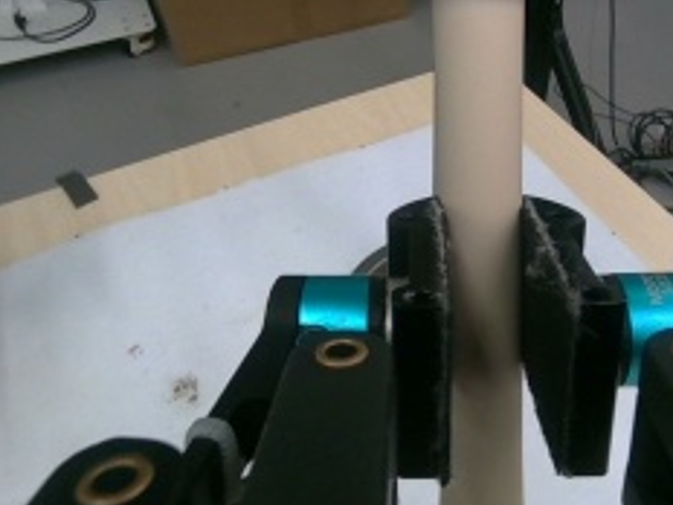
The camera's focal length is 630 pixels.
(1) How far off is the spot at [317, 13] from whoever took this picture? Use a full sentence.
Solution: The z-distance from the camera to the spot at [317, 13] is 194.5 cm.
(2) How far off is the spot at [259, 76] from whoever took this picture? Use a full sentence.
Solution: The z-distance from the camera to the spot at [259, 76] is 186.3 cm.
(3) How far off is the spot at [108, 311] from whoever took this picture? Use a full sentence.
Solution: The z-distance from the camera to the spot at [108, 311] is 48.2 cm.
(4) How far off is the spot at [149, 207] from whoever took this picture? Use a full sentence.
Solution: The z-distance from the camera to the spot at [149, 207] is 58.0 cm.
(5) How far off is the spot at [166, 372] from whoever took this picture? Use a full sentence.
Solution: The z-distance from the camera to the spot at [166, 372] is 44.1 cm.
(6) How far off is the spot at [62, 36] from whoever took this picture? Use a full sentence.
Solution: The z-distance from the camera to the spot at [62, 36] is 191.2 cm.
